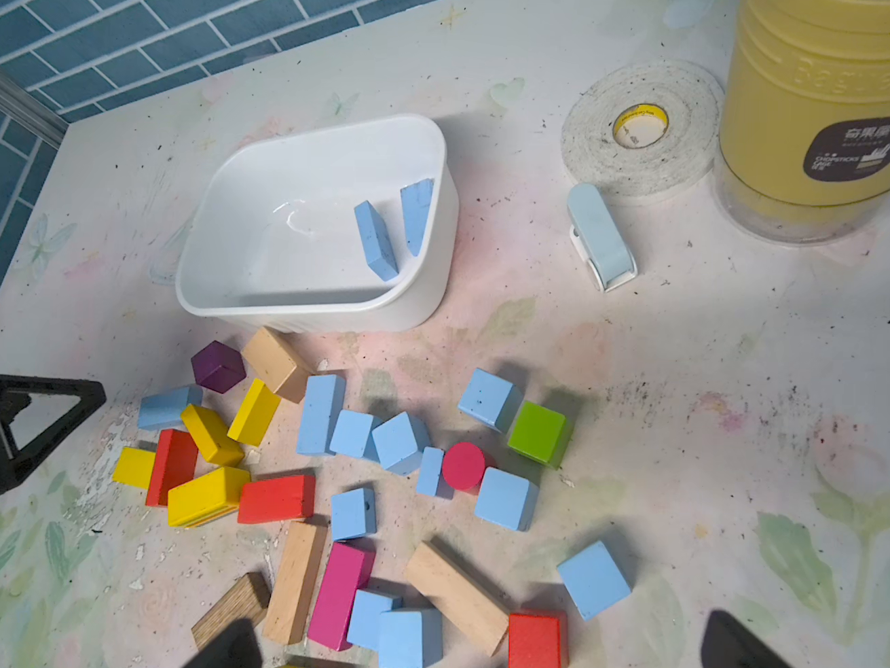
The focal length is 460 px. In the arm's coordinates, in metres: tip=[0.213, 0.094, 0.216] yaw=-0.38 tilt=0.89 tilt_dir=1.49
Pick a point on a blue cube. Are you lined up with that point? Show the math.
Blue cube: at (596, 584)
Going straight down, the gripper lands at: (582, 592)
Offset right in the image ≈ 0.007 m
Offset up in the image ≈ 0.003 m
Image right, in the arm's axes = (cos(yaw), sin(yaw)) = (cos(-0.38), sin(-0.38)) = (0.929, -0.371)
Image up, in the arm's axes = (-sin(yaw), cos(yaw)) = (0.371, 0.929)
Move = offset right × image right + offset up × image up = 0.007 × (0.929, -0.371) + 0.003 × (0.371, 0.929) = (0.008, 0.000) m
Goal = tip + move = (0.213, 0.094) + (0.008, 0.000) = (0.221, 0.094) m
Length of the move = √(0.008² + 0.000²) = 0.008 m
Lined up (within 0.02 m)? 0.008 < 0.02, so yes
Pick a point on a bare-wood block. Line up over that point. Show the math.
Bare-wood block: at (438, 579)
Going straight down, the gripper lands at: (582, 592)
Offset right in the image ≈ -0.094 m
Offset up in the image ≈ 0.003 m
Image right, in the arm's axes = (cos(yaw), sin(yaw)) = (cos(-0.38), sin(-0.38)) = (0.929, -0.371)
Image up, in the arm's axes = (-sin(yaw), cos(yaw)) = (0.371, 0.929)
Move = offset right × image right + offset up × image up = -0.094 × (0.929, -0.371) + 0.003 × (0.371, 0.929) = (-0.086, 0.038) m
Goal = tip + move = (0.213, 0.094) + (-0.086, 0.038) = (0.127, 0.132) m
Length of the move = √((-0.086)² + 0.038²) = 0.094 m
Lined up already (within 0.02 m)? 0.094 ≥ 0.02, so no
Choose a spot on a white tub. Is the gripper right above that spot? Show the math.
White tub: at (270, 267)
Going straight down, the gripper lands at: (582, 592)
Offset right in the image ≈ -0.293 m
Offset up in the image ≈ 0.271 m
Image right, in the arm's axes = (cos(yaw), sin(yaw)) = (cos(-0.38), sin(-0.38)) = (0.929, -0.371)
Image up, in the arm's axes = (-sin(yaw), cos(yaw)) = (0.371, 0.929)
Move = offset right × image right + offset up × image up = -0.293 × (0.929, -0.371) + 0.271 × (0.371, 0.929) = (-0.172, 0.360) m
Goal = tip + move = (0.213, 0.094) + (-0.172, 0.360) = (0.041, 0.454) m
Length of the move = √((-0.172)² + 0.360²) = 0.399 m
Lined up (within 0.02 m)? 0.399 ≥ 0.02, so no
